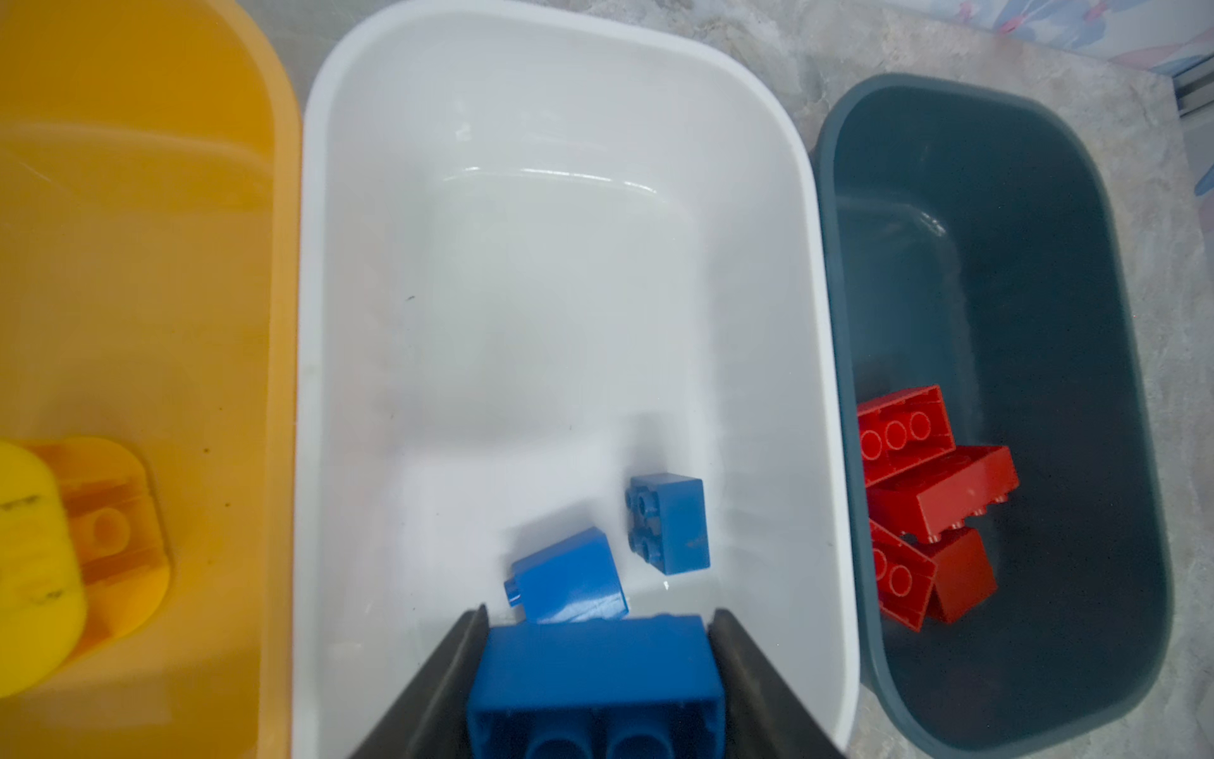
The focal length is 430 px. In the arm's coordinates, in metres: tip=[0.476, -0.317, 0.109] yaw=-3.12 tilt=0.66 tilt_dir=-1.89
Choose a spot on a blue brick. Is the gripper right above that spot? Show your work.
Blue brick: at (563, 583)
Spot straight below the gripper: (593, 635)
Error right in the image ≈ 0.006 m (as if seen from straight overhead; perspective puts the point's pixel left of the landing spot)
Error up in the image ≈ -0.009 m (as if seen from straight overhead; perspective puts the point's pixel above the landing spot)
Image right, in the arm's axes = (cos(yaw), sin(yaw)) = (cos(-3.12), sin(-3.12)) = (-1.000, -0.022)
Image up, in the arm's axes = (-sin(yaw), cos(yaw)) = (0.022, -1.000)
Move = error right × image right + error up × image up = 0.006 × (-1.000, -0.022) + (-0.009) × (0.022, -1.000) = (-0.006, 0.009) m
Goal = tip + move = (0.476, -0.317) + (-0.006, 0.009) = (0.470, -0.308) m
Length of the move = √((-0.006)² + 0.009²) = 0.011 m
Lined up (within 0.02 m)? 0.011 < 0.02, so yes
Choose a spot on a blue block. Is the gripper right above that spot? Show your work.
Blue block: at (668, 533)
Spot straight below the gripper: (593, 635)
Error right in the image ≈ 0.043 m
Error up in the image ≈ 0.009 m
Image right, in the arm's axes = (cos(yaw), sin(yaw)) = (cos(-3.12), sin(-3.12)) = (-1.000, -0.022)
Image up, in the arm's axes = (-sin(yaw), cos(yaw)) = (0.022, -1.000)
Move = error right × image right + error up × image up = 0.043 × (-1.000, -0.022) + 0.009 × (0.022, -1.000) = (-0.043, -0.010) m
Goal = tip + move = (0.476, -0.317) + (-0.043, -0.010) = (0.433, -0.327) m
Length of the move = √((-0.043)² + (-0.010)²) = 0.044 m
Lined up (within 0.02 m)? 0.044 ≥ 0.02, so no
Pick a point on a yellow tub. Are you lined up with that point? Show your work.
Yellow tub: at (149, 112)
Spot straight below the gripper: (593, 635)
Error right in the image ≈ -0.140 m
Error up in the image ≈ 0.148 m
Image right, in the arm's axes = (cos(yaw), sin(yaw)) = (cos(-3.12), sin(-3.12)) = (-1.000, -0.022)
Image up, in the arm's axes = (-sin(yaw), cos(yaw)) = (0.022, -1.000)
Move = error right × image right + error up × image up = -0.140 × (-1.000, -0.022) + 0.148 × (0.022, -1.000) = (0.143, -0.145) m
Goal = tip + move = (0.476, -0.317) + (0.143, -0.145) = (0.619, -0.462) m
Length of the move = √(0.143² + (-0.145)²) = 0.204 m
Lined up (within 0.02 m)? 0.204 ≥ 0.02, so no
